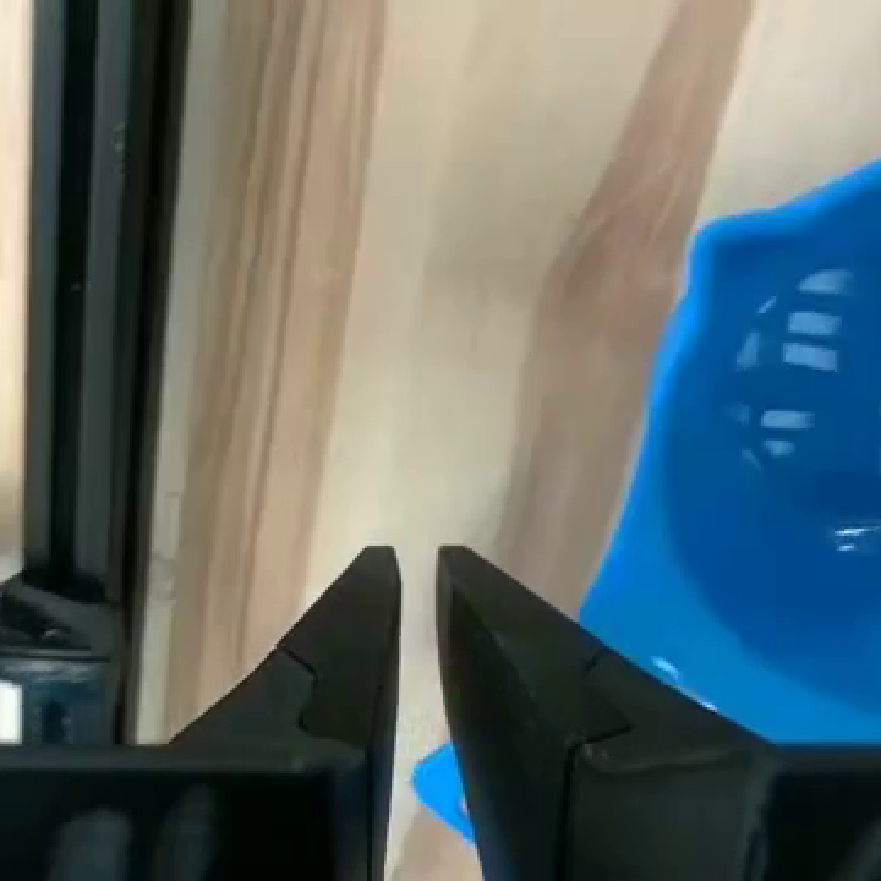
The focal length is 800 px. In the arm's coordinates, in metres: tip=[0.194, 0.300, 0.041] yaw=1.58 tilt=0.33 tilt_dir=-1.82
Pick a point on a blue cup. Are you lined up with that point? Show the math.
Blue cup: pixel (865, 576)
Where the gripper would land: (484, 481)
Offset right in the picture ≈ 0.059 m
Offset up in the picture ≈ -0.001 m
Picture right, in the arm's axes = (cos(yaw), sin(yaw)) = (cos(1.58), sin(1.58)) = (-0.009, 1.000)
Picture up, in the arm's axes = (-sin(yaw), cos(yaw)) = (-1.000, -0.009)
Move = offset right × picture right + offset up × picture up = 0.059 × (-0.009, 1.000) + (-0.001) × (-1.000, -0.009) = (0.000, 0.059) m
Goal = tip + move = (0.194, 0.300) + (0.000, 0.059) = (0.194, 0.359) m
Distance to move = √(0.000² + 0.059²) = 0.059 m
Lined up (within 0.02 m)? 0.059 ≥ 0.02, so no
